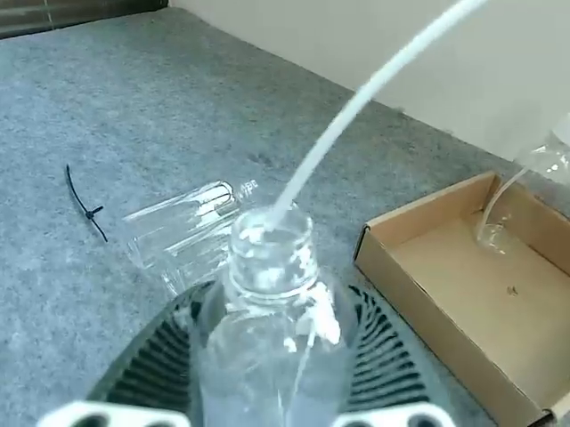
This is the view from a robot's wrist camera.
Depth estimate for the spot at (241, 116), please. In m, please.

0.457 m

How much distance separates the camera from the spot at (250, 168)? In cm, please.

38.8 cm

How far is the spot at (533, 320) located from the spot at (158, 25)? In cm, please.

63.4 cm

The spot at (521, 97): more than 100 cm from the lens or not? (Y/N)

N

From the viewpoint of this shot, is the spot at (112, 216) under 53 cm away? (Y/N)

Y

